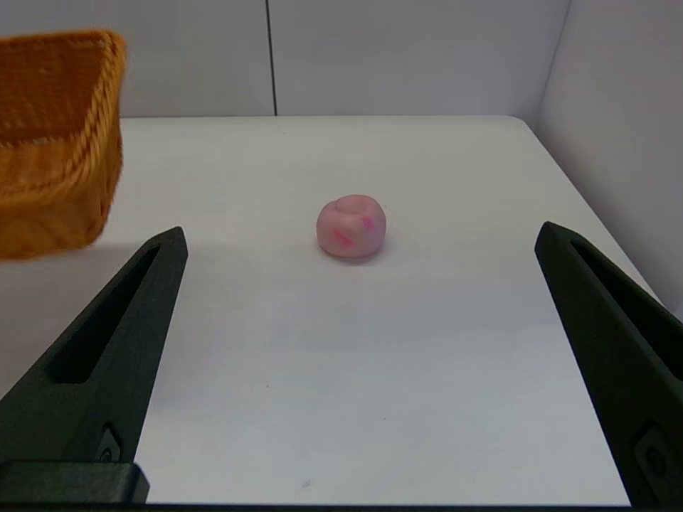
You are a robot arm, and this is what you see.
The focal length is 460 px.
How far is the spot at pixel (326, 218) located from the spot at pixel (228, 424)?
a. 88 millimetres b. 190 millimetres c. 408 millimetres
b
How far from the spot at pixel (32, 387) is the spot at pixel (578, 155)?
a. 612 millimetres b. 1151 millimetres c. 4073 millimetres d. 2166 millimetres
a
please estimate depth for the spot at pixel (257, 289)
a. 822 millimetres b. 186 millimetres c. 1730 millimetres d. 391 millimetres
d
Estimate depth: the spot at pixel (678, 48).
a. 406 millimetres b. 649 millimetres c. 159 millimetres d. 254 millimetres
a
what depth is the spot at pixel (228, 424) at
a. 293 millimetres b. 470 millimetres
a
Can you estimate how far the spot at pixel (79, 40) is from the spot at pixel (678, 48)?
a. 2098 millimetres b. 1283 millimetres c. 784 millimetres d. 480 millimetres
d
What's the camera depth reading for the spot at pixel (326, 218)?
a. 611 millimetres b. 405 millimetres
b
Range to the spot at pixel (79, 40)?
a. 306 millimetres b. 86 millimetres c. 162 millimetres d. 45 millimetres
a
